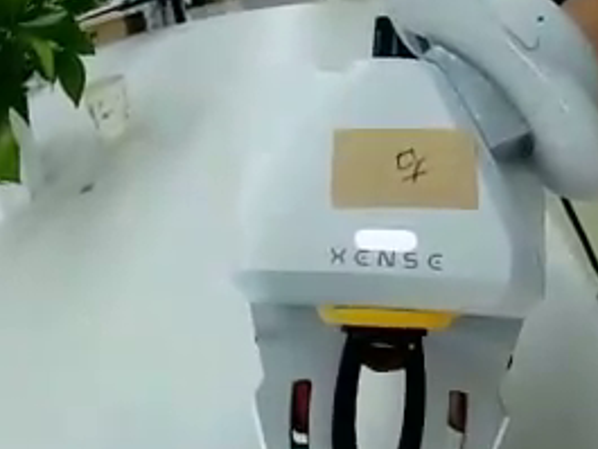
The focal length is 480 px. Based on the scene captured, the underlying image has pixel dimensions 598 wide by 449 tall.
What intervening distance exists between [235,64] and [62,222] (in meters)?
0.532

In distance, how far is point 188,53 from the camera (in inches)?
42.08

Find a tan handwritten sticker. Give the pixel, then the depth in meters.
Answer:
[405,170], 0.080 meters

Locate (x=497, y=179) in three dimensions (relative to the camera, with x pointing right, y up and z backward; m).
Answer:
(0.034, 0.009, -0.079)

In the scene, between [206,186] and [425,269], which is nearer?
[425,269]

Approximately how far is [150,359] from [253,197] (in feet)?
0.825

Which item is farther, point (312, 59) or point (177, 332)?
point (312, 59)

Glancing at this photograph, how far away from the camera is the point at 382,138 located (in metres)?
0.083

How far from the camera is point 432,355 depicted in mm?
135

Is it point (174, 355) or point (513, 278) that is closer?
point (513, 278)

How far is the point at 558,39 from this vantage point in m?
0.074

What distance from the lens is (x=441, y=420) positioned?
0.441 feet

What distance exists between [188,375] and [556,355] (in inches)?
9.30

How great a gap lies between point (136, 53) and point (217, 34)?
0.232 m

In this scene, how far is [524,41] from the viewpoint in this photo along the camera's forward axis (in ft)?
0.248

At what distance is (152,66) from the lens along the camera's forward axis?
101.9 centimetres

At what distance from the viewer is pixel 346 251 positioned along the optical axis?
0.080 metres

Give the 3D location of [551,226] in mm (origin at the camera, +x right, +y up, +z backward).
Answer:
(213, 7, -368)
